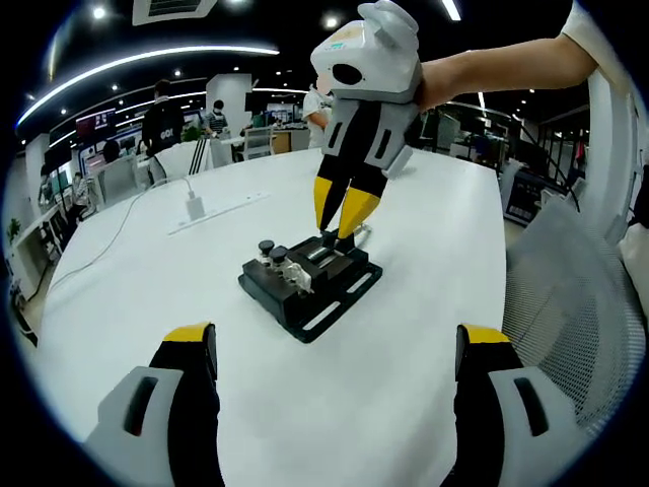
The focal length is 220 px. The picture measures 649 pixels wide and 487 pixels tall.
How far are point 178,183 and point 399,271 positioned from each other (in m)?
0.977

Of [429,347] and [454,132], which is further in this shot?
[454,132]

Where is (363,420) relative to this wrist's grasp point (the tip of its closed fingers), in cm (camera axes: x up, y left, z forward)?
(-9.3, -2.2, 1.1)

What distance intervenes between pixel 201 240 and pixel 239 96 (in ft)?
18.945

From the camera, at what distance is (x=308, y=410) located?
0.445ft

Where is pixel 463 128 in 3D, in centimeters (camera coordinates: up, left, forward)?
(269.0, -326.4, 408.2)

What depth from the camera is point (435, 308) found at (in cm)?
23.4

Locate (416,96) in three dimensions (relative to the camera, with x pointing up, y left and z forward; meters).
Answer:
(0.119, -0.072, 0.144)

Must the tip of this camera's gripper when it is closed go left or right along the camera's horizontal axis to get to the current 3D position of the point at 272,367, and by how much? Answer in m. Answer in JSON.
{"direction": "left", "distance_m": 0.060}

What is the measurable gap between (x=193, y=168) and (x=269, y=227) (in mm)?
869

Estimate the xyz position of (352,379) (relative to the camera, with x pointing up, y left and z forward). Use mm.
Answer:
(-130, -18, 163)

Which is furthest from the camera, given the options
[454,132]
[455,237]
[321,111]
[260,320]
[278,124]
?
[278,124]

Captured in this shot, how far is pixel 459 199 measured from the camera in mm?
593

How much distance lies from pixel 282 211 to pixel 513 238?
2.359 meters

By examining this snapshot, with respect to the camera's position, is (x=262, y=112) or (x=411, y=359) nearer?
(x=411, y=359)

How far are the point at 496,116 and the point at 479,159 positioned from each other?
1.731 m

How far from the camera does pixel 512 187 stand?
1854 millimetres

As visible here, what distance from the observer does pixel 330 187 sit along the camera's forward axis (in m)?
0.184

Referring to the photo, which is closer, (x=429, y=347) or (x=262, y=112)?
(x=429, y=347)

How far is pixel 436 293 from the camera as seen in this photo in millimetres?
256

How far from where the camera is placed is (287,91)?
498.4 centimetres

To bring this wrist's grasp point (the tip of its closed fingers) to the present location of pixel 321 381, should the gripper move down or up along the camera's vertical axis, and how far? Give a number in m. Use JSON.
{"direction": "down", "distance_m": 0.072}

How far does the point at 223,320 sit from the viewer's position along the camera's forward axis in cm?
21.4

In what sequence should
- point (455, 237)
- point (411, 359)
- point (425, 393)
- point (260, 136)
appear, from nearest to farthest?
1. point (425, 393)
2. point (411, 359)
3. point (455, 237)
4. point (260, 136)

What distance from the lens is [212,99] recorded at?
3.988 metres

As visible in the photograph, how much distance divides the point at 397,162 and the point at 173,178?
1111 millimetres

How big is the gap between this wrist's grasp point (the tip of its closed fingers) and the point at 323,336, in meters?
0.102
